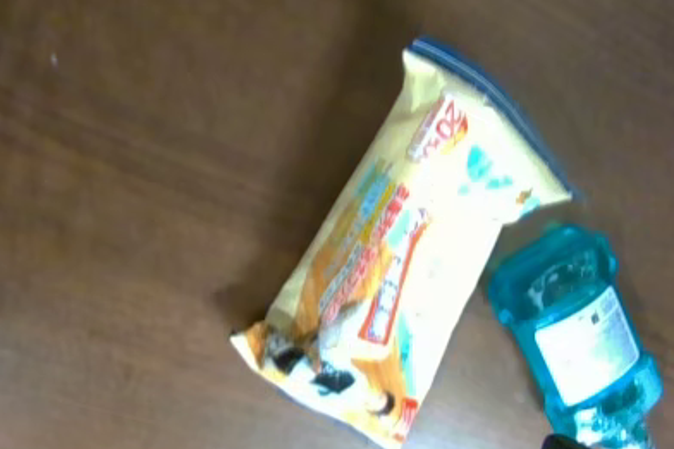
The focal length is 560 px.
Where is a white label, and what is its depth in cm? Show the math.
Pixel: (587, 343)
Edges: (549, 367), (628, 328)
Span in pixels = √((628 - 549)² + (367 - 328)²) = 88 px
True span ≈ 5.7 cm
Distance = focal length × true span / span in pixels = 560 × 5.7 / 88 = 36.3 cm
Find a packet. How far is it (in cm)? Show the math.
Pixel: (454, 176)
Edges: (301, 404), (506, 96)
Span in pixels = √((506 - 301)² + (404 - 96)²) = 370 px
True span ≈ 20.1 cm
Distance = focal length × true span / span in pixels = 560 × 20.1 / 370 = 30.4 cm
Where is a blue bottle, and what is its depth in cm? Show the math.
Pixel: (557, 303)
Edges: (539, 383), (637, 333)
Span in pixels = √((637 - 539)² + (383 - 333)²) = 110 px
True span ≈ 6.9 cm
Distance = focal length × true span / span in pixels = 560 × 6.9 / 110 = 35.1 cm
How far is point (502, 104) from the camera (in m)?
0.295
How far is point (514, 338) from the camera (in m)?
0.372
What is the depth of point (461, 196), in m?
0.307
